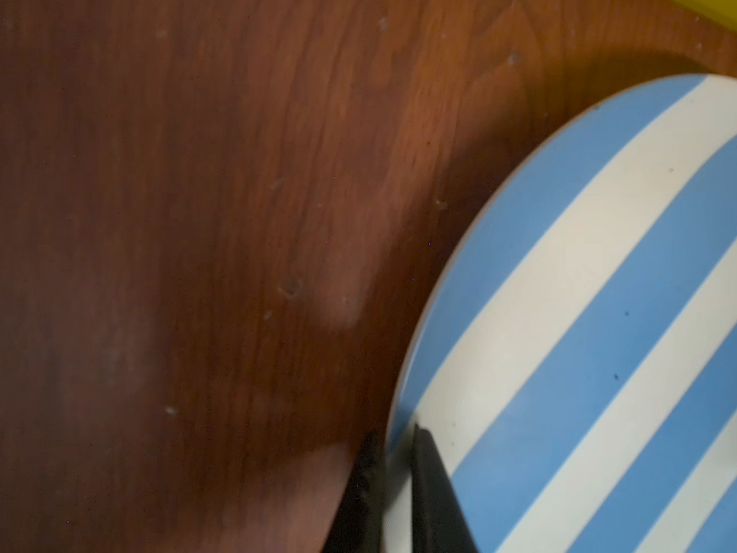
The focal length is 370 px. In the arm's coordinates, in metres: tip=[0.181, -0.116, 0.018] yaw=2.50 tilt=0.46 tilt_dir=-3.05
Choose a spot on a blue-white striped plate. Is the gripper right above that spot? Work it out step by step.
Blue-white striped plate: pixel (626, 336)
Spot straight below the gripper: (380, 419)
Error right in the image ≈ 0.083 m
Error up in the image ≈ 0.014 m
Image right, in the arm's axes = (cos(yaw), sin(yaw)) = (cos(2.50), sin(2.50)) = (-0.801, 0.598)
Image up, in the arm's axes = (-sin(yaw), cos(yaw)) = (-0.598, -0.801)
Move = error right × image right + error up × image up = 0.083 × (-0.801, 0.598) + 0.014 × (-0.598, -0.801) = (-0.075, 0.038) m
New position = tip + move = (0.181, -0.116) + (-0.075, 0.038) = (0.106, -0.078) m
Length of the move = √((-0.075)² + 0.038²) = 0.084 m
Lined up (within 0.02 m)? 0.084 ≥ 0.02, so no
